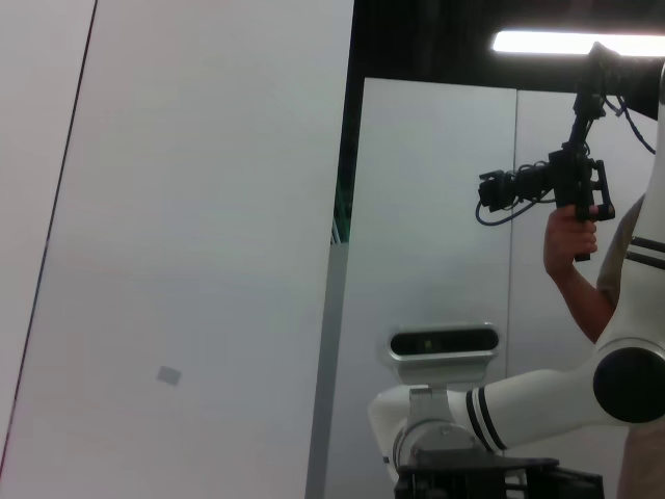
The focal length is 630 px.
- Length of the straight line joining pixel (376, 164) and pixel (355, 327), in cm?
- ~37.9 centimeters
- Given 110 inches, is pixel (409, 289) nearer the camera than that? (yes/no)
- yes
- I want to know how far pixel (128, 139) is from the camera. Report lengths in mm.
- ~892 millimeters
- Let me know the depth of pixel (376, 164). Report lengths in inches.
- ~57.0 inches
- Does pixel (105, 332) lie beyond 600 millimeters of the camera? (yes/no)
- yes
